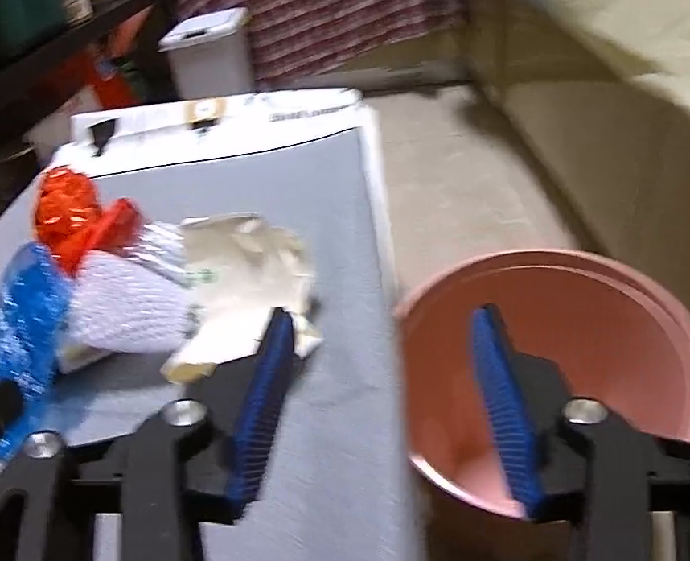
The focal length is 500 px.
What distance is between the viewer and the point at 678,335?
327 millimetres

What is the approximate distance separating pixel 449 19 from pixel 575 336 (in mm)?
1054

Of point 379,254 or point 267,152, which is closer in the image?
point 379,254

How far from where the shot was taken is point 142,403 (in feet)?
0.997

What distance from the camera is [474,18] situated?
1.096m

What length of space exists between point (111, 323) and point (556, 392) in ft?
0.954

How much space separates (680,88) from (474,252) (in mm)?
563

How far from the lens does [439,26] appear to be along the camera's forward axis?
46.73 inches

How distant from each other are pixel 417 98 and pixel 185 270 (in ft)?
3.881

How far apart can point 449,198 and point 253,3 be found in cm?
77.6

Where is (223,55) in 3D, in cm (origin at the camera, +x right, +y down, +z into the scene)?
(-30.5, -53.5, 109.0)

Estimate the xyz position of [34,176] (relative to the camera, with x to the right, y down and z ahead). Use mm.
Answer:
(-538, -153, 714)

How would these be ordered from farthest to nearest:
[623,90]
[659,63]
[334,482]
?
1. [623,90]
2. [659,63]
3. [334,482]

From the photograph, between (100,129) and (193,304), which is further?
(100,129)

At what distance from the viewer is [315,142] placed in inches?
21.03

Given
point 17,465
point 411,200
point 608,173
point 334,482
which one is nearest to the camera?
point 17,465

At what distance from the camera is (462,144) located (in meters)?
1.130

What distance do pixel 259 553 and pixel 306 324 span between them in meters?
0.154

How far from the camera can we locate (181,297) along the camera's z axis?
1.067ft

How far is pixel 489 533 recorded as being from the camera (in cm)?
32.8

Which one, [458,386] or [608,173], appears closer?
[458,386]

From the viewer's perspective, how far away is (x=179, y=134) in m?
0.603

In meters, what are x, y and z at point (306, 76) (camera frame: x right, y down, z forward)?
(-0.116, -0.578, 1.322)
